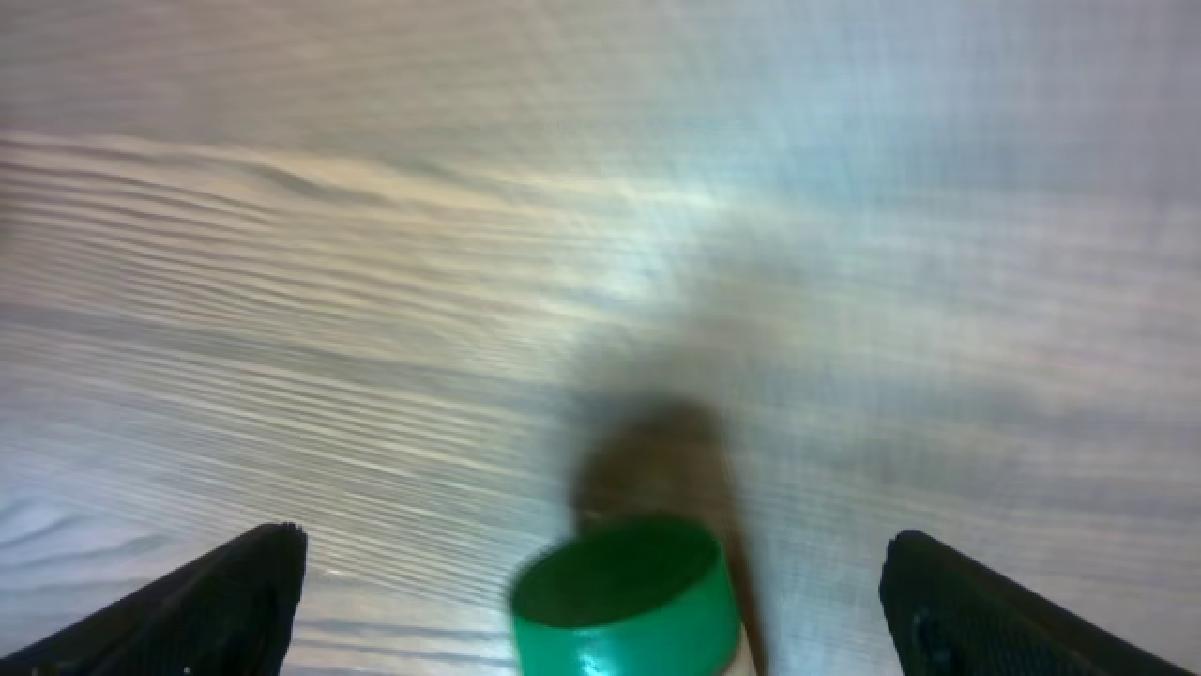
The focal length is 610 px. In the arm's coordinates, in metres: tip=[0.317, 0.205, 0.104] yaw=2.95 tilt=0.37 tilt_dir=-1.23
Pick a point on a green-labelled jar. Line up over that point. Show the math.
Green-labelled jar: at (623, 607)
Spot straight below the gripper: (661, 401)
Offset right in the image ≈ -0.004 m
Offset up in the image ≈ -0.042 m
Image right, in the arm's axes = (cos(yaw), sin(yaw)) = (cos(2.95), sin(2.95)) = (-0.982, 0.190)
Image up, in the arm's axes = (-sin(yaw), cos(yaw)) = (-0.190, -0.982)
Move = offset right × image right + offset up × image up = -0.004 × (-0.982, 0.190) + (-0.042) × (-0.190, -0.982) = (0.012, 0.040) m
Goal = tip + move = (0.317, 0.205) + (0.012, 0.040) = (0.329, 0.245) m
Distance to move = √(0.012² + 0.040²) = 0.042 m
Lined up to begin with (within 0.02 m)? 0.042 ≥ 0.02, so no
